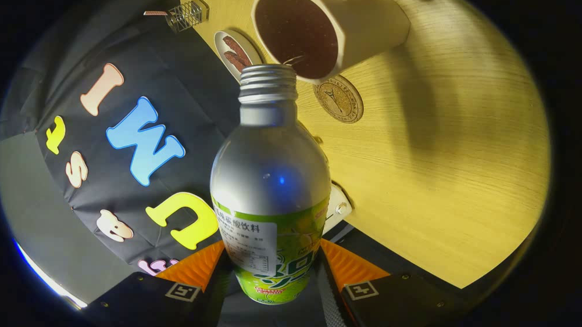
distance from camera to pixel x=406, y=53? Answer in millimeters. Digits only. 124
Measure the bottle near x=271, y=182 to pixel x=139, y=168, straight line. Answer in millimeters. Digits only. 833
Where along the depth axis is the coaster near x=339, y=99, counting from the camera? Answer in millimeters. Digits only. 266
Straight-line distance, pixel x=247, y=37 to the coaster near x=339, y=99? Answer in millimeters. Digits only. 257
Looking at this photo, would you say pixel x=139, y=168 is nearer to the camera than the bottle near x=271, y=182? no
